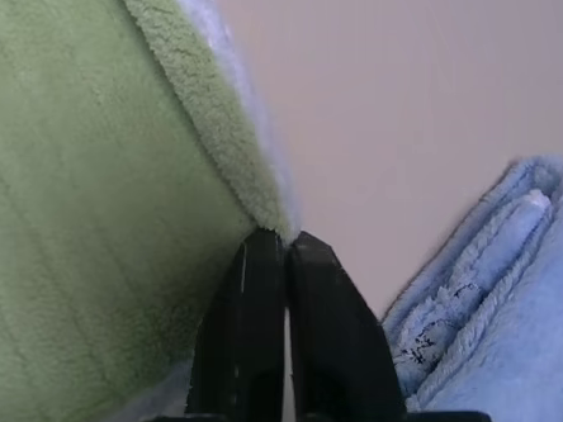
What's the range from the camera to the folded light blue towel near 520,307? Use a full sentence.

The camera is separated from the folded light blue towel near 520,307 by 16.7cm.

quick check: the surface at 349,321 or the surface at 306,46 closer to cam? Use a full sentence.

For the surface at 349,321 versus the surface at 306,46, closer to the camera is the surface at 349,321.

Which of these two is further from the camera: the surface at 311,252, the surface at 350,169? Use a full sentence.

Of the surface at 311,252 and the surface at 350,169, the one sitting further away is the surface at 350,169.

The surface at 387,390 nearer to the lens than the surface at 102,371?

Yes

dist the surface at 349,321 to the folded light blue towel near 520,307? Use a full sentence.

The estimated distance from the folded light blue towel near 520,307 to the surface at 349,321 is 9.8cm.

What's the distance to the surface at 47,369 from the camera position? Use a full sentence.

Relative to the camera, the surface at 47,369 sits at a depth of 11.3cm.

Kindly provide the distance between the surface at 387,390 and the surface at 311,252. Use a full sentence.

The real-world distance between the surface at 387,390 and the surface at 311,252 is approximately 4.2cm.

